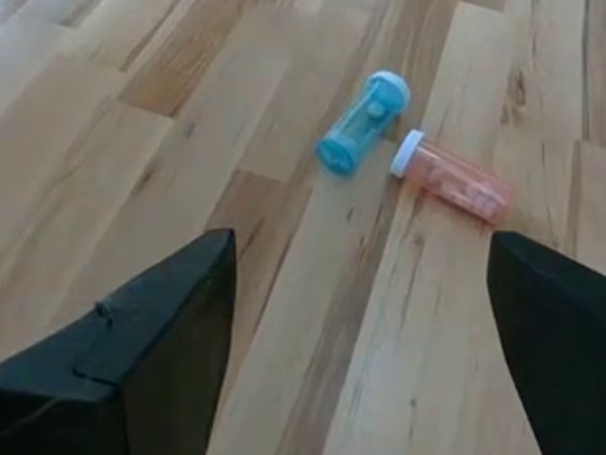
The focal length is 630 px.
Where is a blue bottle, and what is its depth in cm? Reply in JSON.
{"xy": [363, 124], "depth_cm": 34.5}
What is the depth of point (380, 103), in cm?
35.3
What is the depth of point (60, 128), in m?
0.343
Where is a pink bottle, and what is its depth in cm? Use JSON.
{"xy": [440, 173], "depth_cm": 32.6}
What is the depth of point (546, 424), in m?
0.088
